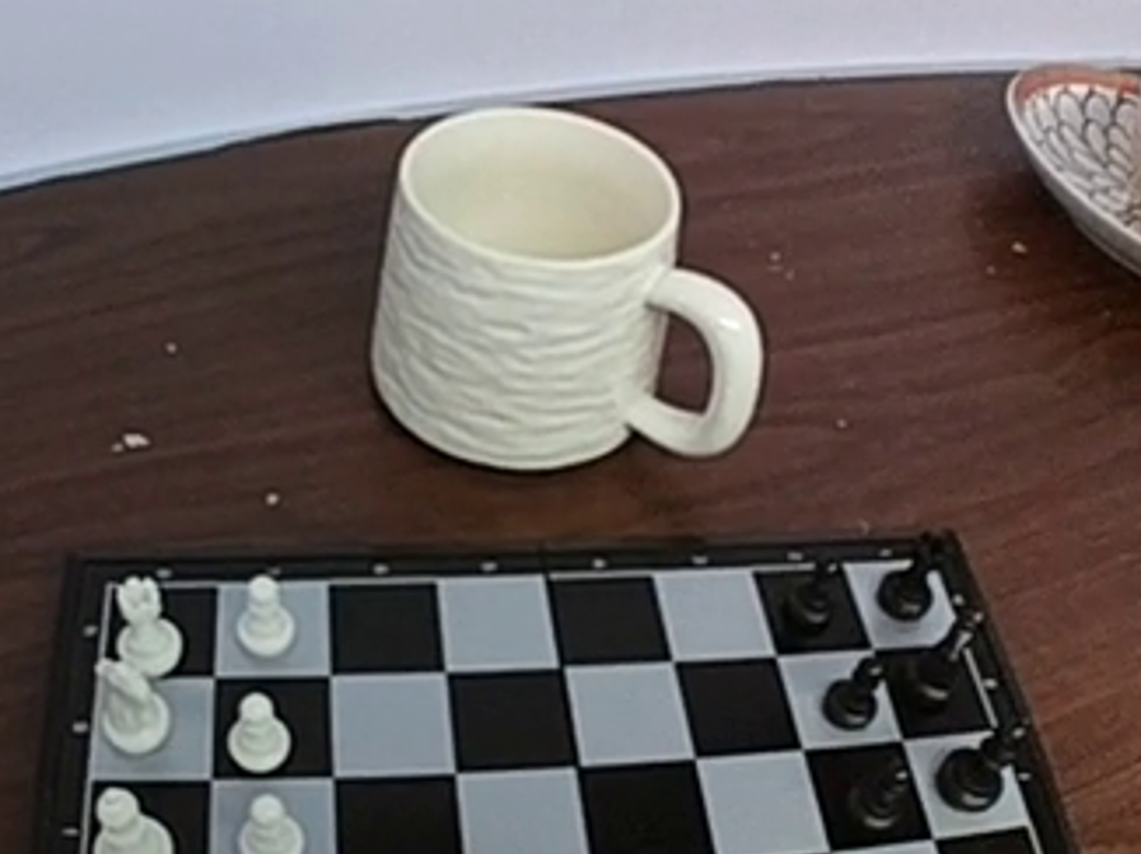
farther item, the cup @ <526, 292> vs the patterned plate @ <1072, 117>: patterned plate
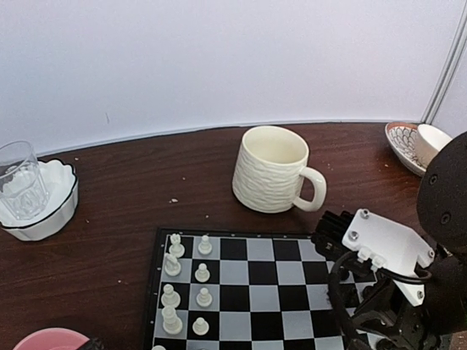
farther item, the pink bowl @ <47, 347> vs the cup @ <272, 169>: cup
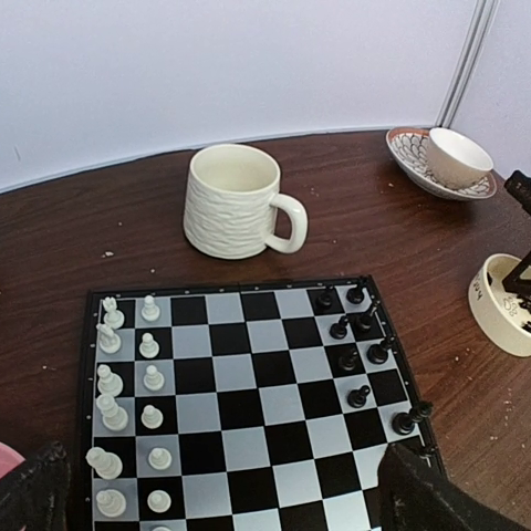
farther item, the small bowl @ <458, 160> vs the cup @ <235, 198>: small bowl
